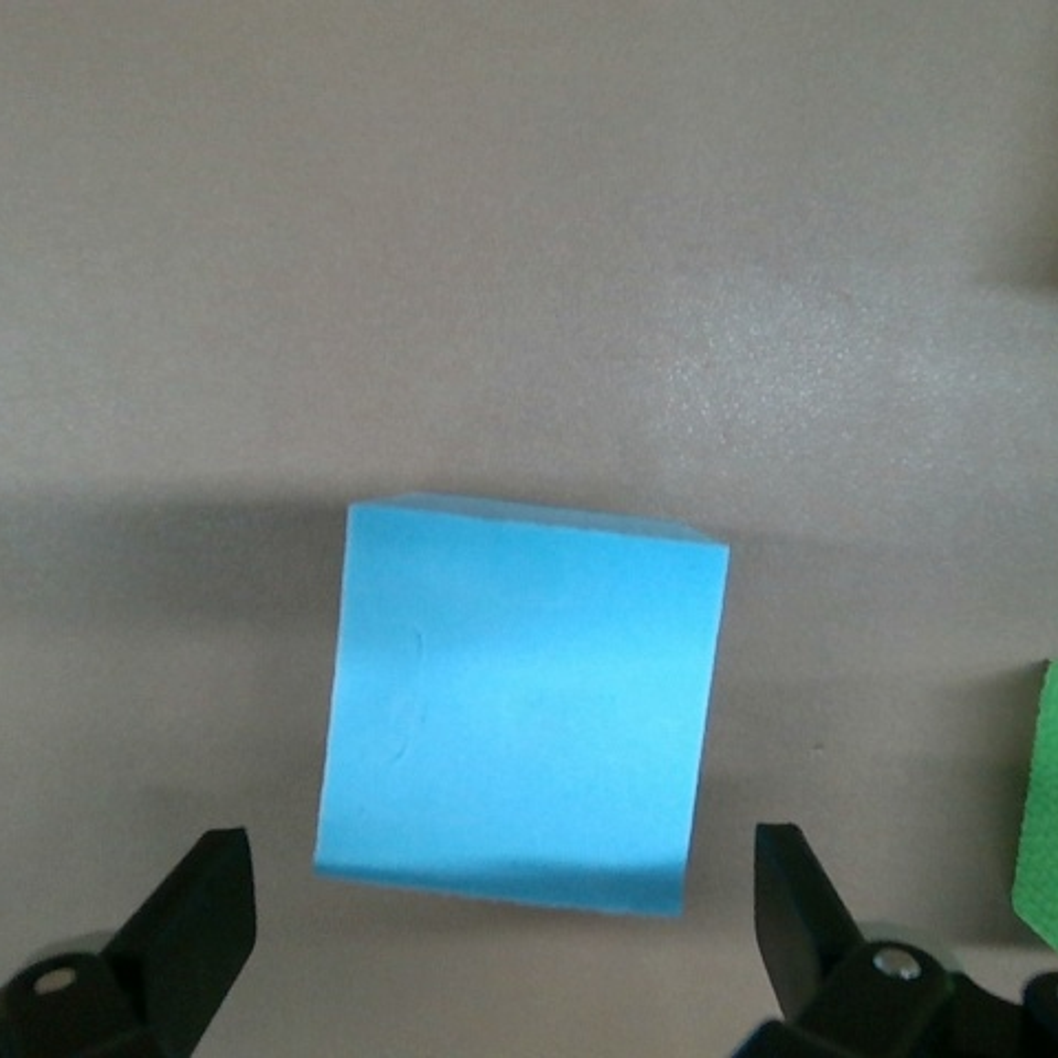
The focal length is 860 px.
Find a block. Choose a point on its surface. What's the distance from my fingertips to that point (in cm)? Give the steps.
Where the fingertips would meet: at (504, 843), depth ≈ 16.4 cm
Block: at (523, 662), depth ≈ 12.7 cm
Forward = object depth − fingertip depth = 12.7 − 16.4 = -3.7 cm
Right of the fingertips ≈ 0.5 cm
Down from the fingertips ≈ -4.0 cm
Distance = √(forward² + right² + down²) = √((-3.7)² + 0.5² + (-4.0)²) = 5.5 cm
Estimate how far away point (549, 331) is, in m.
0.184
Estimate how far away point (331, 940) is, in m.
0.195
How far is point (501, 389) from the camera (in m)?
0.185
